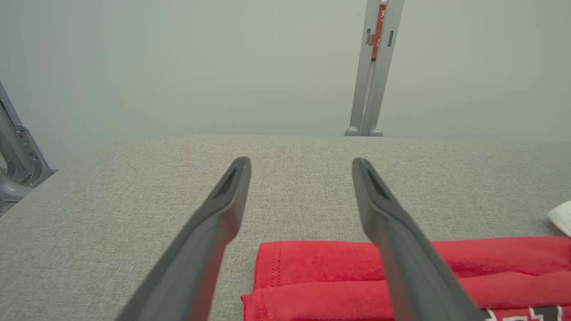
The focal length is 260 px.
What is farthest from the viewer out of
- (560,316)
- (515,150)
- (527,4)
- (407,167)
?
(527,4)

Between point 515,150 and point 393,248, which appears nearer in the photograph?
point 393,248

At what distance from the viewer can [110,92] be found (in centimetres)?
69.6

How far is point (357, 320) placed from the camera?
0.567 ft

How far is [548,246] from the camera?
0.204 m

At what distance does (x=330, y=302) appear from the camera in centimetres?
17.2

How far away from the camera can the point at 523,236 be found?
21.7 centimetres

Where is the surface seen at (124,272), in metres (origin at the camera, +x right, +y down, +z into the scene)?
(-0.134, 0.094, 0.215)

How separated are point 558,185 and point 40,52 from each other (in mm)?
1086

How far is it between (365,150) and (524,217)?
0.637 ft

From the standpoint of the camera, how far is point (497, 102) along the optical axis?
663 millimetres

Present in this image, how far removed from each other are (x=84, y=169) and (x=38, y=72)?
557 mm

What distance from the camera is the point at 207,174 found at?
32.4cm

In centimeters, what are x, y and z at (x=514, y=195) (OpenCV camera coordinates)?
(26.7, 4.2, 28.2)

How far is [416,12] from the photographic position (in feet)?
1.831

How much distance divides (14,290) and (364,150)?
402 mm

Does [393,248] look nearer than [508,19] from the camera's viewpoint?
Yes

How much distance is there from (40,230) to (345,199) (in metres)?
0.318

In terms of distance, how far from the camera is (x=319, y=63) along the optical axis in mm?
639

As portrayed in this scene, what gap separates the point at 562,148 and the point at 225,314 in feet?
1.863

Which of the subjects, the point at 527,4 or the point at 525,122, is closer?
the point at 527,4

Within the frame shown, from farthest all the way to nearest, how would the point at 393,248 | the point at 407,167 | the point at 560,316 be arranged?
the point at 407,167 > the point at 560,316 > the point at 393,248

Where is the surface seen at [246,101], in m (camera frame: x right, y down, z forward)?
(-0.107, -0.165, 0.701)
